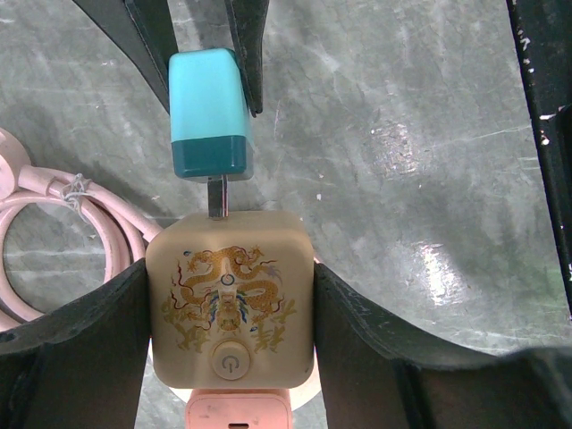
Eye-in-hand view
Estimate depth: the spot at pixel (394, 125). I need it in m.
0.210
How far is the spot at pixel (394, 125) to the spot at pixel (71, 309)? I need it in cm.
17.9
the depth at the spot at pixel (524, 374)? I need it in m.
0.037
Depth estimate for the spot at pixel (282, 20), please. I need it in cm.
20.1
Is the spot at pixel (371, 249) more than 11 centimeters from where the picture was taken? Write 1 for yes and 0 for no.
1
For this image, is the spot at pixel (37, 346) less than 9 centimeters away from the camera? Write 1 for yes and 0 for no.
1
